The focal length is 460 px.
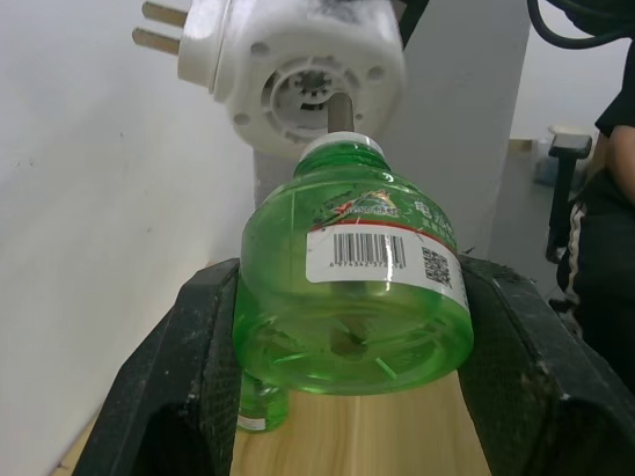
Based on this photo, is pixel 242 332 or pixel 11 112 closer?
pixel 242 332

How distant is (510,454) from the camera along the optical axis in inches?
2.66

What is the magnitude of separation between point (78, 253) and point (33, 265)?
0.04 m

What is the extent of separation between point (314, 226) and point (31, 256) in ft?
0.79

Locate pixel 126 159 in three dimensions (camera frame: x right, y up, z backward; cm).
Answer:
(-14.4, 6.0, -33.6)

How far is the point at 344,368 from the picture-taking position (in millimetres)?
83

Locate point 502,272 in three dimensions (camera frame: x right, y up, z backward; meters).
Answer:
(0.032, -0.006, -0.080)

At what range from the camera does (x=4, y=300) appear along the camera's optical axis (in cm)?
23.4

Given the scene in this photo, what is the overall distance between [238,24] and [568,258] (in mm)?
1084

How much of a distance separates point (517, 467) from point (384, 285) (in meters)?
0.03

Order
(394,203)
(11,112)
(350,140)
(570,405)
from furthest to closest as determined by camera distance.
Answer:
1. (11,112)
2. (350,140)
3. (394,203)
4. (570,405)

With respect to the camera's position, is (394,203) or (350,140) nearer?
(394,203)

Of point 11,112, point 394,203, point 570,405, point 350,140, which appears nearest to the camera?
point 570,405

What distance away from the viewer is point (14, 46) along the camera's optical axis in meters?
0.23

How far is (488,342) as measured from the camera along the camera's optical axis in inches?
2.86

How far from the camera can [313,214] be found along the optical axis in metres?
0.08

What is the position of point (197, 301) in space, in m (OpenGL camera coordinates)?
(-0.020, -0.010, -0.073)

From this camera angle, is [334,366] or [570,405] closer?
[570,405]

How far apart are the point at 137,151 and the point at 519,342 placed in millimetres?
340

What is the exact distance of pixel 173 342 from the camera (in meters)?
0.07

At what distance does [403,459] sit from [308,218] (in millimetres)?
293

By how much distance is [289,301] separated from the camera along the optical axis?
6.8cm

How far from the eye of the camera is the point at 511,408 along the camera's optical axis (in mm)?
66
